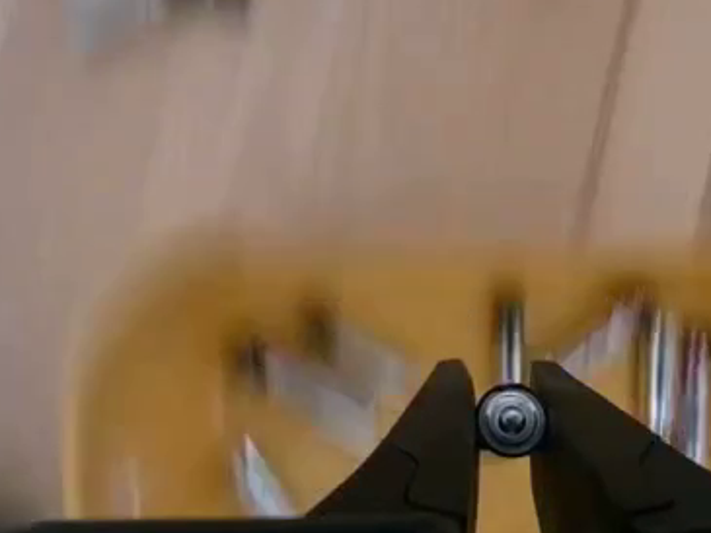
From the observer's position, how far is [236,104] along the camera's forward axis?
0.210 meters

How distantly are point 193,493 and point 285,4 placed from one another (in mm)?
160

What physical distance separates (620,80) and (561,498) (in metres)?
0.192

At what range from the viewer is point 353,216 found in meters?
0.213

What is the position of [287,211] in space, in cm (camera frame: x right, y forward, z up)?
(-2.1, 21.1, 1.8)

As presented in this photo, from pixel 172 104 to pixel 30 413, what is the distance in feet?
0.342

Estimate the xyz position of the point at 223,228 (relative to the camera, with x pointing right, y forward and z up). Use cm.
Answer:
(-4.1, 20.9, 1.2)

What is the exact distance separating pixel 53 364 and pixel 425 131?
139 millimetres

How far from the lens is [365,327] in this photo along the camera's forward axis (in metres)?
0.213

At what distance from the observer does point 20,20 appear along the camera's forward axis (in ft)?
0.673

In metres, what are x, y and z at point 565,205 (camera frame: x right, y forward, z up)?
(0.075, 0.219, 0.022)

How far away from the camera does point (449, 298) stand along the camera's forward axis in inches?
8.46

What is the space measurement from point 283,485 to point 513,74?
16.0 cm

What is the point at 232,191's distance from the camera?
0.210 m

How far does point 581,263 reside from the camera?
0.718 ft

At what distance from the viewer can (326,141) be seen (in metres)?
0.212

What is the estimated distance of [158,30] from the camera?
0.208 metres

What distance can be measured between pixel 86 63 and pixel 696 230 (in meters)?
0.215
